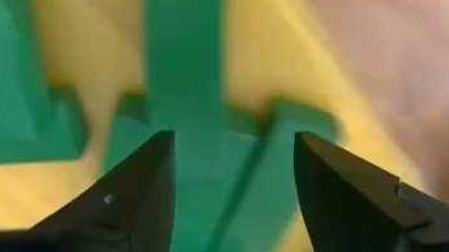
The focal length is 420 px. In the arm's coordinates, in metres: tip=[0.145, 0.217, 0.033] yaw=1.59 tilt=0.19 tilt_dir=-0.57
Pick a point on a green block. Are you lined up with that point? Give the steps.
Green block: pixel (182, 13)
Spot straight below the gripper: (250, 69)
Gap right in the image ≈ -0.020 m
Gap up in the image ≈ 0.027 m
Image right, in the arm's axes = (cos(yaw), sin(yaw)) = (cos(1.59), sin(1.59)) = (-0.019, 1.000)
Image up, in the arm's axes = (-sin(yaw), cos(yaw)) = (-1.000, -0.019)
Move = gap right * image right + gap up * image up = -0.020 * (-0.019, 1.000) + 0.027 * (-1.000, -0.019) = (-0.027, -0.021) m
Target = tip + move = (0.145, 0.217) + (-0.027, -0.021) = (0.118, 0.196) m
Distance to move = sqrt((-0.027)^2 + (-0.021)^2) = 0.034 m
Lined up (within 0.02 m)? 0.034 >= 0.02, so no
